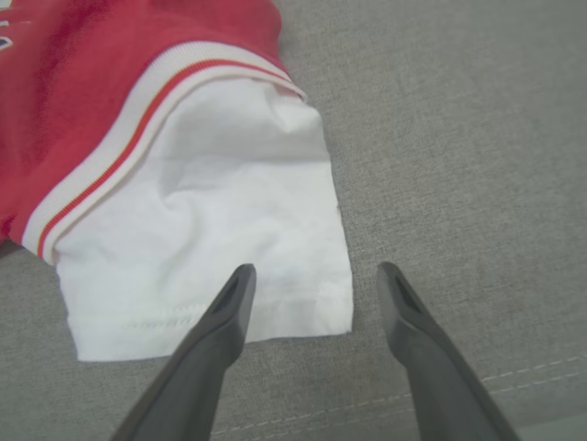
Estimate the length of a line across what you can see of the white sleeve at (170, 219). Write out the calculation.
Real span ~ 11.1 cm
Edge pixels: (66, 233), (336, 199)
Span in the image = sqrt((336 - 66)**2 + (233 - 199)**2) = 272 px
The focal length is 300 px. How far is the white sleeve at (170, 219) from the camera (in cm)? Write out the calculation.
Distance from the camera = focal length * real span / span in the image = 300 * 11.1 / 272 = 12.2 cm
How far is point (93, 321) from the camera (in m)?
0.11
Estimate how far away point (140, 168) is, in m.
0.12
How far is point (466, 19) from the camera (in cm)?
13.7
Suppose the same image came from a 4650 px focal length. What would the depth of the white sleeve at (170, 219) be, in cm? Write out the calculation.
Distance from the camera = focal length * real span / span in the image = 4650 * 11.1 / 272 = 189.8 cm
